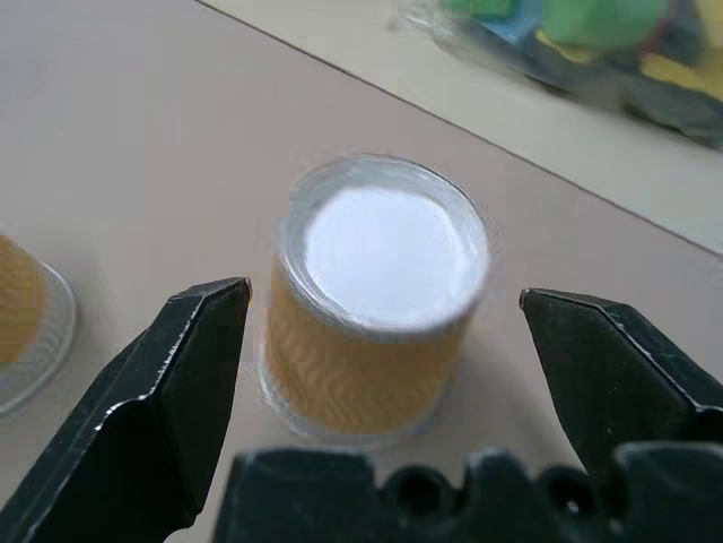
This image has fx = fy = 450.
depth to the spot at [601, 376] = 7.5 cm.
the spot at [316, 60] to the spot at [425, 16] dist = 8.7 cm.
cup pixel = [373, 307]
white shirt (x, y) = No white shirt in view.
